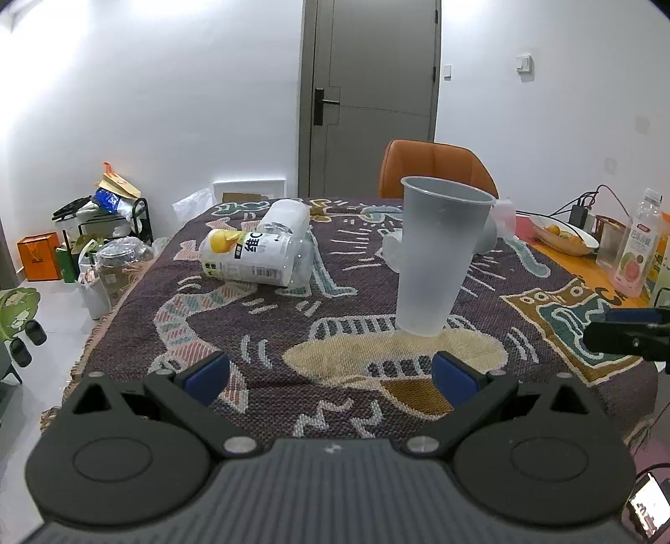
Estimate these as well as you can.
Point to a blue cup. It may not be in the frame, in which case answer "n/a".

n/a

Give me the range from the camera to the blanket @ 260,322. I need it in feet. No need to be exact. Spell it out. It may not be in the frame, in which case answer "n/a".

One foot.

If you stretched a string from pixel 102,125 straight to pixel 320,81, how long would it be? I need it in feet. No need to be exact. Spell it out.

Five feet.

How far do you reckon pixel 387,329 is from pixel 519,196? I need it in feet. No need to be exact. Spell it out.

Four feet.

